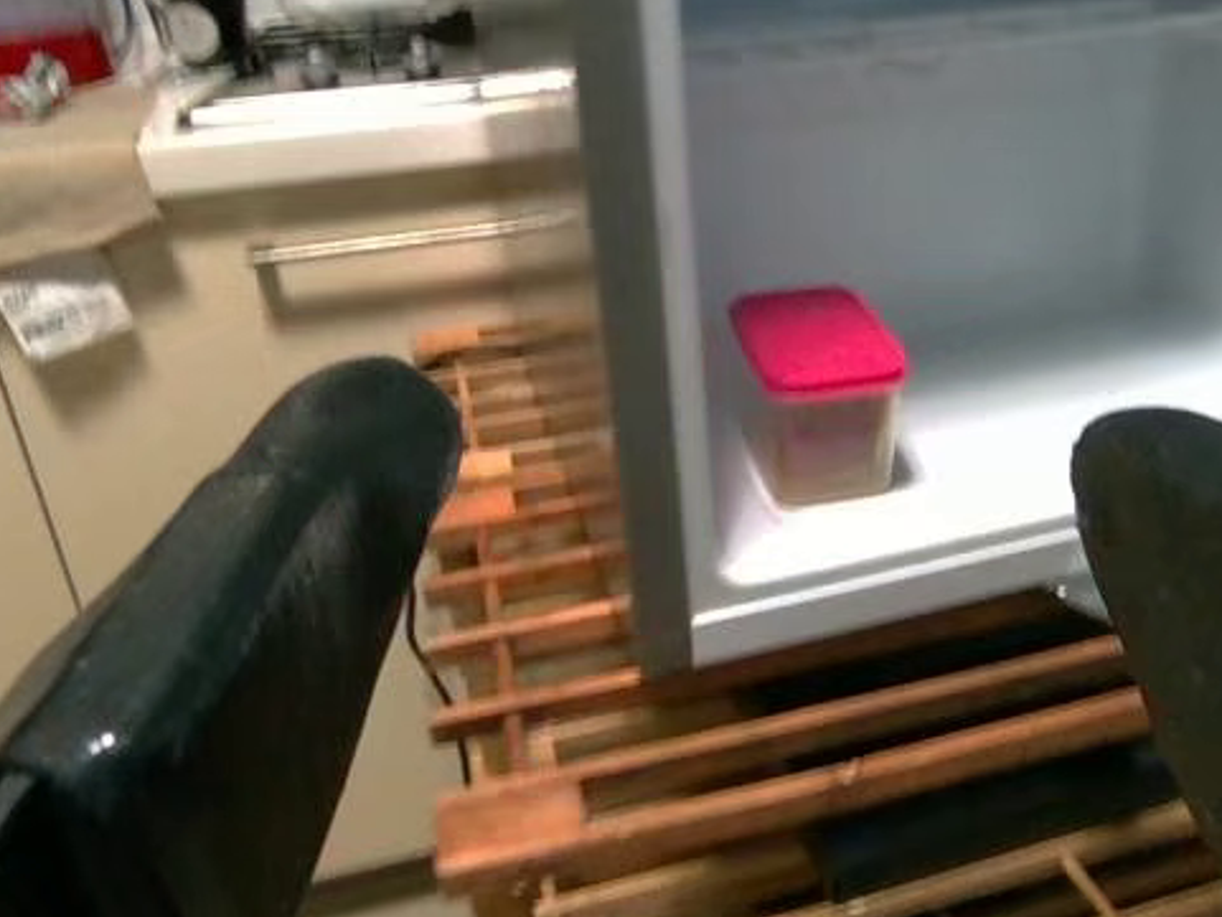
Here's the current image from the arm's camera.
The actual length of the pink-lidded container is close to 0.10 metres.
